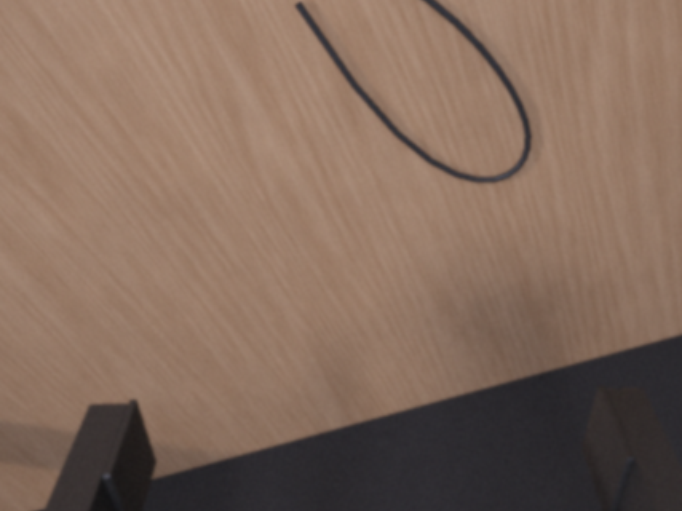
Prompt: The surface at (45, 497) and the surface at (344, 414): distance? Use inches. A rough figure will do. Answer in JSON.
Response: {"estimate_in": 9}

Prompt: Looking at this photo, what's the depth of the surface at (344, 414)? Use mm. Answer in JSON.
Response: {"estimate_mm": 412}

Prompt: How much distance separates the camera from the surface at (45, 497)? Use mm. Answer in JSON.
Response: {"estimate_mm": 472}

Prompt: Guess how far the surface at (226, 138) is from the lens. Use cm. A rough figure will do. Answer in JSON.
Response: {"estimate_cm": 29}

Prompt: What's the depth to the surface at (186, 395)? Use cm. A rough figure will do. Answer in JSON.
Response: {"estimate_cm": 40}

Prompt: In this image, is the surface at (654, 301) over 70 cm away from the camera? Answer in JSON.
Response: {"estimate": false}

